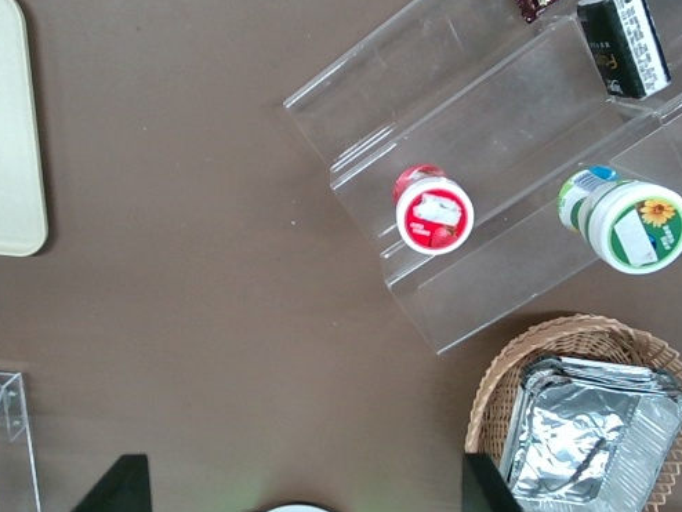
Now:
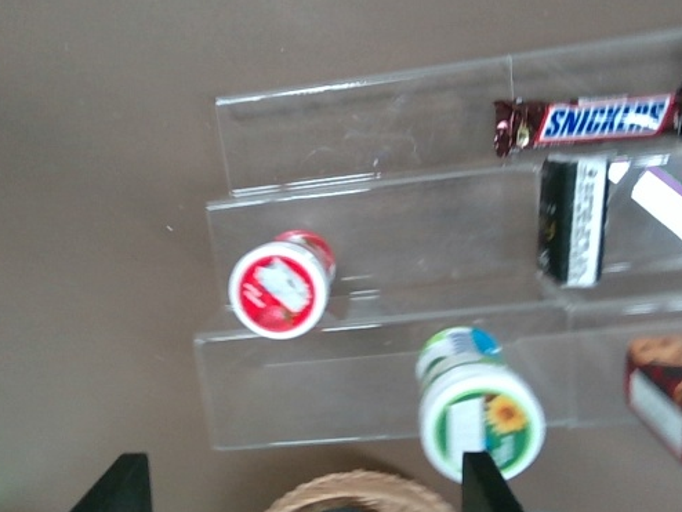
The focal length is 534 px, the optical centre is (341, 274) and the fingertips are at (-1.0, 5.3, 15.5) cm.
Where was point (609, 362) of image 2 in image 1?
out of view
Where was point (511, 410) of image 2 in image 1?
[660, 206]
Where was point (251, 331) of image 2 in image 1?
[429, 255]
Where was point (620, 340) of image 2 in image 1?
out of view
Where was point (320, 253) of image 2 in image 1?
[441, 174]
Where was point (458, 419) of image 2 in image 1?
[625, 231]
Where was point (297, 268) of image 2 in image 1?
[442, 193]
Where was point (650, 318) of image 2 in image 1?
out of view
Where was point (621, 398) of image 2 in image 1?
out of view
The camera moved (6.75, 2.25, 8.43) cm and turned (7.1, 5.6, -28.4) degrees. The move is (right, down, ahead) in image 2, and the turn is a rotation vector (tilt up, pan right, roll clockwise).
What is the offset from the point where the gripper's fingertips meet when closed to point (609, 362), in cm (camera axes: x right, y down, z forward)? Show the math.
Same point in image 1: out of view, so can't triangulate
Depth by eye ~ 31.7 cm
Right of the camera = (x - centre x) * depth / focal length = (609 - 341) * 31.7 / 534 = 15.9 cm
Down from the camera = (y - centre y) * depth / focal length = (362 - 274) * 31.7 / 534 = 5.2 cm
From the fingertips = (right, down, depth) - fingertips = (15.9, 5.2, 31.7) - (-1.0, 5.3, 15.5) = (16.9, -0.1, 16.2) cm
Would closing now pinch that exact spot? no
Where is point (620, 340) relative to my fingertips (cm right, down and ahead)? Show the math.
Same point in image 1: out of view, so can't triangulate
Depth by eye ~ 31.4 cm
Right of the camera = (x - centre x) * depth / focal length = (620 - 341) * 31.4 / 534 = 16.4 cm
Down from the camera = (y - centre y) * depth / focal length = (340 - 274) * 31.4 / 534 = 3.9 cm
From the fingertips = (right, down, depth) - fingertips = (16.4, 3.9, 31.4) - (-1.0, 5.3, 15.5) = (17.4, -1.4, 15.9) cm
Would closing now pinch that exact spot? no
